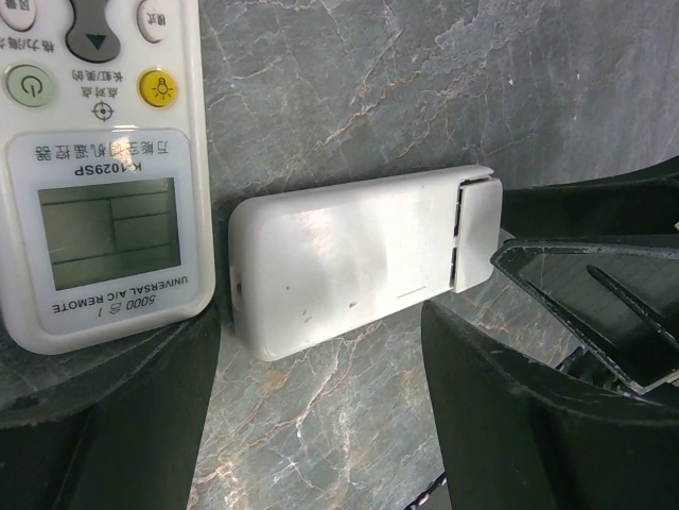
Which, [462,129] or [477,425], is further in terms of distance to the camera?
[462,129]

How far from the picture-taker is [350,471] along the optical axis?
223 millimetres

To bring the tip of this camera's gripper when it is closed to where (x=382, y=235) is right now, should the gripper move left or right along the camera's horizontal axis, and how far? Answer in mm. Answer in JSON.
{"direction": "right", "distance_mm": 23}

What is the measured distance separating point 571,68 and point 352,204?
0.191 m

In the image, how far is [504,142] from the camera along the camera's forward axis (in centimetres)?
23.9

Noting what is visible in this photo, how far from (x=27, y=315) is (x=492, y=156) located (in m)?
0.211

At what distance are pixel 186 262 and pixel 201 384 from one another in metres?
0.034

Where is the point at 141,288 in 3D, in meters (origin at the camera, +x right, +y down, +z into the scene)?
(-0.049, 0.008, 0.111)

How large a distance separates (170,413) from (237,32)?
4.18 inches

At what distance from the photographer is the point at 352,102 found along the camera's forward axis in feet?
0.550

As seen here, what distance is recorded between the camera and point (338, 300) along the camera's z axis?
161 mm

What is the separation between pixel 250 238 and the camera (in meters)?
0.133

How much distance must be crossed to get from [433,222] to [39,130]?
0.453ft

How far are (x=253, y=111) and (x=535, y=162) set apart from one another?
7.25 inches

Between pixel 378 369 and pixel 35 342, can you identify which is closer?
pixel 35 342

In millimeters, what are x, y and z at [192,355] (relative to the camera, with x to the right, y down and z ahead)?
(-38, 26, 117)

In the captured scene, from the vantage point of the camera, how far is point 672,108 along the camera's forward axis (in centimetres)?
39.1

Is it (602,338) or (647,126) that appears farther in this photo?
(647,126)

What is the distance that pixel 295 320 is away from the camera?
15.0 cm

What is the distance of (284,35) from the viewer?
0.471 feet

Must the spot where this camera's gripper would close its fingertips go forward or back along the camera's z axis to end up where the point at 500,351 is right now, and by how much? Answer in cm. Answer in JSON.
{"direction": "back", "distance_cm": 4.6}

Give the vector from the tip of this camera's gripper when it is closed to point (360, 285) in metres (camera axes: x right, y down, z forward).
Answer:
(0.015, -0.008, 0.017)

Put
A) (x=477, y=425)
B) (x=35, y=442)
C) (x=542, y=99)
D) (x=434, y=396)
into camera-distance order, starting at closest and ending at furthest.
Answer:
(x=35, y=442) → (x=477, y=425) → (x=434, y=396) → (x=542, y=99)

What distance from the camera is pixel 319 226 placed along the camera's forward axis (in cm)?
14.7

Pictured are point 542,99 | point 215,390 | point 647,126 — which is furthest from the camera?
point 647,126

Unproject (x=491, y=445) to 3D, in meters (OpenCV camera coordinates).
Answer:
(0.029, 0.037, 0.088)

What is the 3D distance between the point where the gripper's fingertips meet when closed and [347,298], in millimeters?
18
